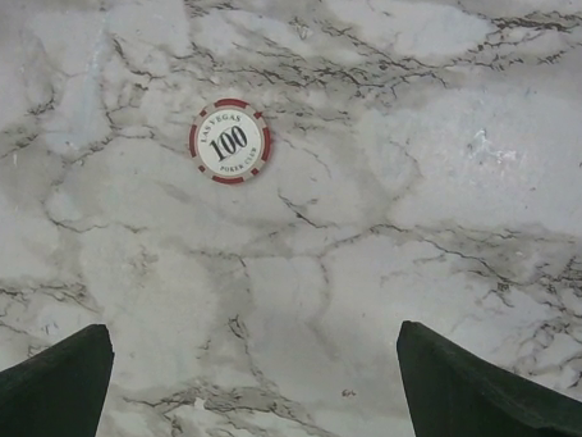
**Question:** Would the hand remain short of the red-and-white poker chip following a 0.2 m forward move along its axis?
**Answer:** No.

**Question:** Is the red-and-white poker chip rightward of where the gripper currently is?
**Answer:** No.

